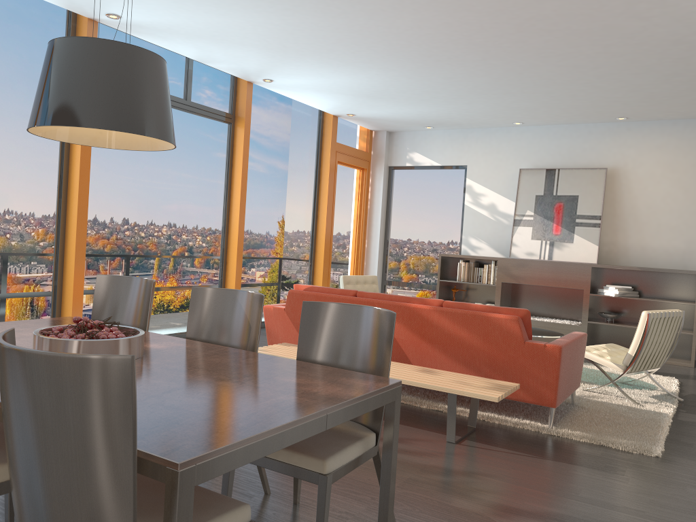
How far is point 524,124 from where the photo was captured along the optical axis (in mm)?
8872

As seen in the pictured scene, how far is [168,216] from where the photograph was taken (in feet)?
22.1

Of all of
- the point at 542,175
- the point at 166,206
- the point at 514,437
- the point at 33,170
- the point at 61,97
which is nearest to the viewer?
the point at 61,97

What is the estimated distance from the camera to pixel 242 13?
203 inches

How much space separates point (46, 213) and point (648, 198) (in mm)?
7326

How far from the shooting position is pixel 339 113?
8940 mm

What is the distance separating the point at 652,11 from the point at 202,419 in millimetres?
4598

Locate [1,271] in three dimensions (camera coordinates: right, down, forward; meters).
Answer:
(-2.99, 0.14, 5.20)

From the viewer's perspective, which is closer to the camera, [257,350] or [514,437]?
[257,350]

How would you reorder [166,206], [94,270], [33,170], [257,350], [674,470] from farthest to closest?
[166,206] → [94,270] → [33,170] → [674,470] → [257,350]

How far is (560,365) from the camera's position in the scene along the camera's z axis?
4.12 metres

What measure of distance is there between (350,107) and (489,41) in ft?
10.7

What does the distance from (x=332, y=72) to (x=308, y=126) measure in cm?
216

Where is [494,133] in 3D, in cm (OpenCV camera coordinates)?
(225, -188, 927)

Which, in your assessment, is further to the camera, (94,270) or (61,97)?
(94,270)

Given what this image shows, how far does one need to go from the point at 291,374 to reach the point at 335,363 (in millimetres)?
388

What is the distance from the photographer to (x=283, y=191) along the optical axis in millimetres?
8506

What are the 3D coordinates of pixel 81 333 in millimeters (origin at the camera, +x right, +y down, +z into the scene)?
(-1085, 316, 2451)

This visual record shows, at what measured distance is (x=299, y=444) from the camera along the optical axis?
2.26m

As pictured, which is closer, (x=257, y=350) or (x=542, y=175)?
(x=257, y=350)

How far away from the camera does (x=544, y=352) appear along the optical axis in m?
4.14

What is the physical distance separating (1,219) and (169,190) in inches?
74.4

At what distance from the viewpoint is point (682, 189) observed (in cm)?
796
